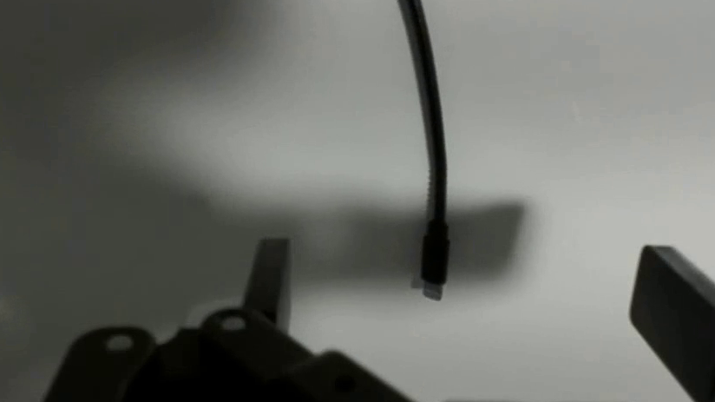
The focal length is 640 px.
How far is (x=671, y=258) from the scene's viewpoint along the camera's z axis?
0.488 feet

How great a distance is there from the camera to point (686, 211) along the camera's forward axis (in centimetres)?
19.9

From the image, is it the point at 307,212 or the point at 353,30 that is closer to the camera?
the point at 353,30

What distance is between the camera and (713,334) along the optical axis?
0.423 feet

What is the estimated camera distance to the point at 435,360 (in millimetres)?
229

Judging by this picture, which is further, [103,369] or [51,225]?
[51,225]

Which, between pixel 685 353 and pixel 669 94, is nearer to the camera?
pixel 685 353

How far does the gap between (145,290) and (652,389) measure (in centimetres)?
18.4

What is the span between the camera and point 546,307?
0.22 metres

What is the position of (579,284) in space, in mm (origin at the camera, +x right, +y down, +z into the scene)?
(73, 28, 212)

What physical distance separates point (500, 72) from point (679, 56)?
49 millimetres

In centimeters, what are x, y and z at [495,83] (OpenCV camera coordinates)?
(4.0, -3.4, 18.4)

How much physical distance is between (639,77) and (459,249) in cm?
7.4

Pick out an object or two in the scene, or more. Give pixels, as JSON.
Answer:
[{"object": "charger cable", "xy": [432, 96]}]

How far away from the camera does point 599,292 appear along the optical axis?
0.21 m

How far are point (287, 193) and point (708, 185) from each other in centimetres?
12.9

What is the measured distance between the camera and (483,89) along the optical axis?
185mm

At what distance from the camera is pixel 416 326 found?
0.22 m
